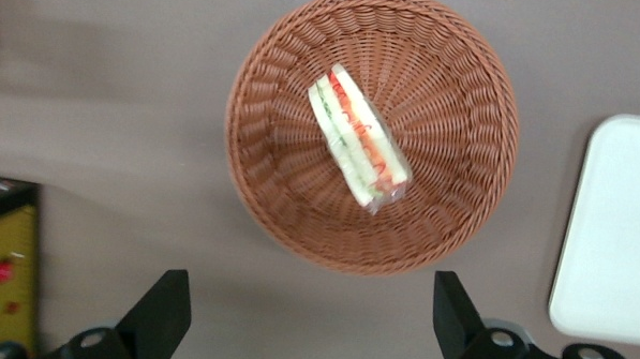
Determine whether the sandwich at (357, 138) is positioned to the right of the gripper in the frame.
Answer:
yes
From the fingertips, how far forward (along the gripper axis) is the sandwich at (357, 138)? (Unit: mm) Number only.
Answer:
213
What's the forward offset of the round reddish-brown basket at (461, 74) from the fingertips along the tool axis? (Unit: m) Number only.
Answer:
0.287
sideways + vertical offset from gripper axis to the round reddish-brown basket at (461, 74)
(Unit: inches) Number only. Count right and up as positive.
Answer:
5.3, 3.1
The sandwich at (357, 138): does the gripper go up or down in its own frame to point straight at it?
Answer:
up
